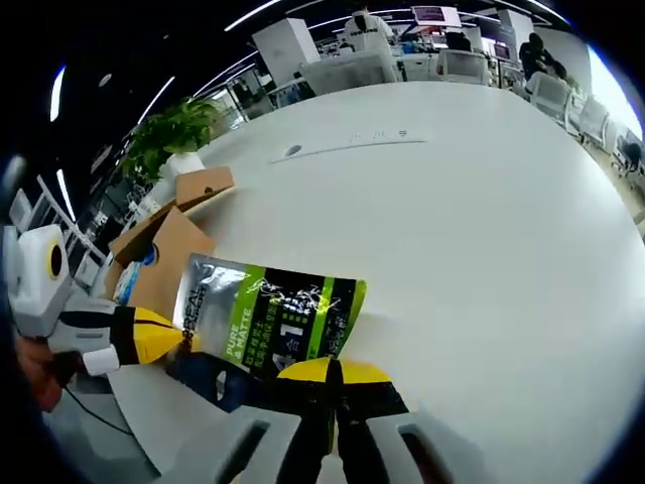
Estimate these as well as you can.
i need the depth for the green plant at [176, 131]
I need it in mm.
Maybe 420 millimeters.
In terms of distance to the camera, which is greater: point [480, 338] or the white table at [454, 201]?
That would be the white table at [454, 201].
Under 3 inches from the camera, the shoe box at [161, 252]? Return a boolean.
false
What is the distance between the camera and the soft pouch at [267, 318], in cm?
13.4 centimeters, roughly.
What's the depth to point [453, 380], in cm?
Depth: 10.7 centimeters.
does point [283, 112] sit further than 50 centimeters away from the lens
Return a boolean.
true
